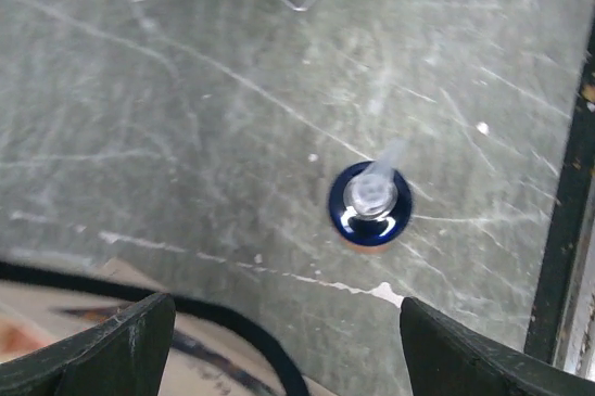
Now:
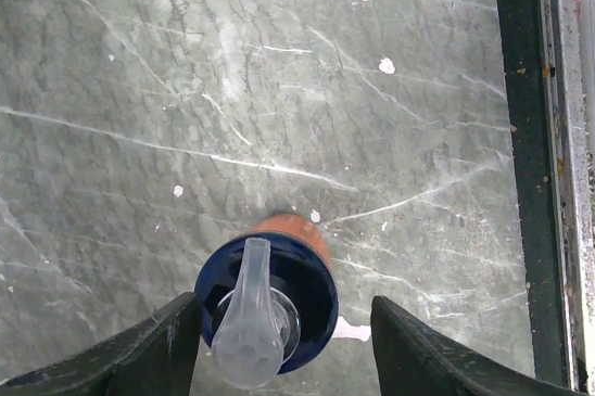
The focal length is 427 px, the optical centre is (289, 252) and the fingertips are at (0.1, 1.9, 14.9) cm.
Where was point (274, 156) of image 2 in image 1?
[385, 158]
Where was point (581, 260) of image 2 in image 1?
[578, 312]
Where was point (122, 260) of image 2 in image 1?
[255, 189]
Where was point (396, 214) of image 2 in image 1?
[453, 226]
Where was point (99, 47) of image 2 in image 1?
[301, 53]
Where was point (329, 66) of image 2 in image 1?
[444, 115]
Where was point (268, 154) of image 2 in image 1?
[382, 156]
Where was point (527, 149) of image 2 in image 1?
[563, 219]
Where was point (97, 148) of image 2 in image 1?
[272, 112]
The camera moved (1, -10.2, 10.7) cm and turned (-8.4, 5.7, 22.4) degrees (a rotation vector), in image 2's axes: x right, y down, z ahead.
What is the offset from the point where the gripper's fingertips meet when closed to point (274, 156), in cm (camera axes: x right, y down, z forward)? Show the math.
In image 1: (385, 158)
Lens distortion: small
Corrected for the turn = (385, 158) rotated by (8.4, -5.7, -22.4) degrees = (289, 70)
Disparity in y = 70 − 156 = -86 px
Pixels from centre = 70 − 252 = -182 px
Depth = (focal length × move down − pixels from centre × move ahead) ÷ disparity = (427 × (-10.2) − (-182) × 10.7) ÷ (-86) = (-4355.4 − (-1947.4)) ÷ (-86) = -2408 ÷ (-86) = 28.0 cm
Right of the camera = (x − centre x) × depth ÷ focal length = (274 − 289) × 28.0 ÷ 427 = -1.0 cm
Down from the camera = (y − centre y) × depth ÷ focal length = (156 − 252) × 28.0 ÷ 427 = -6.3 cm
From the fingertips = (right, down, depth) − fingertips = (-1.0, -6.3, 28.0) − (0.1, 1.9, 14.9) = (-1.1, -8.2, 13.1) cm
Between the fingers? no
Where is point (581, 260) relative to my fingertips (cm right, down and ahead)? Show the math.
In image 1: (578, 312)
Lens distortion: small
Corrected for the turn = (578, 312) rotated by (8.4, -5.7, -22.4) degrees = (512, 148)
Disparity in y = 148 − 260 = -112 px
Pixels from centre = 148 − 252 = -104 px
Depth = (focal length × move down − pixels from centre × move ahead) ÷ disparity = (427 × (-10.2) − (-104) × 10.7) ÷ (-112) = (-4355.4 − (-1112.8)) ÷ (-112) = -3242.6 ÷ (-112) = 29.0 cm
Right of the camera ≈ 20.1 cm
Down from the camera ≈ 0.6 cm
From the fingertips = (right, down, depth) − fingertips = (20.1, 0.6, 29.0) − (0.1, 1.9, 14.9) = (20.0, -1.3, 14.1) cm
Between the fingers? no
